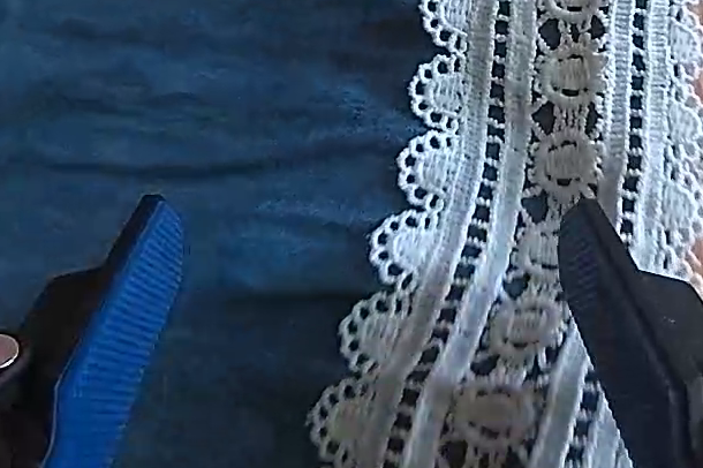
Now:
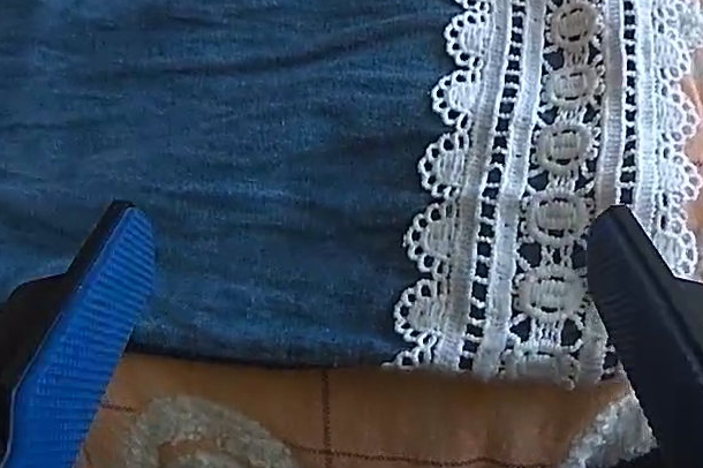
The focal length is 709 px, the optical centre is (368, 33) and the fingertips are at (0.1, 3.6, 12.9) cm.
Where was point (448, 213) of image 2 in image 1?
[363, 394]
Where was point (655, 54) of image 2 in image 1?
[661, 210]
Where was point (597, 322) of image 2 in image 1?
out of view
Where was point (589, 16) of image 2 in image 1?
[584, 156]
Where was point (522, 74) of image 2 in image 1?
[492, 227]
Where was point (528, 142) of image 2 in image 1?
[483, 318]
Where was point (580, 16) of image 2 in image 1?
[573, 153]
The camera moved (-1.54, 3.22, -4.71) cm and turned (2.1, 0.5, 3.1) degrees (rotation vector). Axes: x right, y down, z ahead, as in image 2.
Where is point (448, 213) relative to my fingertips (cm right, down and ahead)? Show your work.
Same point in image 1: (363, 394)
Lens distortion: too large to triangulate
Depth ≈ 16.7 cm
Right of the camera ≈ 1.9 cm
Down from the camera ≈ 4.4 cm
Offset = (right, down, depth) − fingertips = (1.9, 4.4, 16.7) − (0.1, 3.6, 12.9) = (1.8, 0.8, 3.8) cm
Is that point where the fingertips would close? no
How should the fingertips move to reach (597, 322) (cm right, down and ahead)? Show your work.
Same point in image 1: out of view, so can't triangulate
Depth ≈ 14.0 cm
Right of the camera ≈ 5.0 cm
Down from the camera ≈ 6.3 cm
Offset = (right, down, depth) − fingertips = (5.0, 6.3, 14.0) − (0.1, 3.6, 12.9) = (4.9, 2.7, 1.1) cm
Is that point where the fingertips would close? no
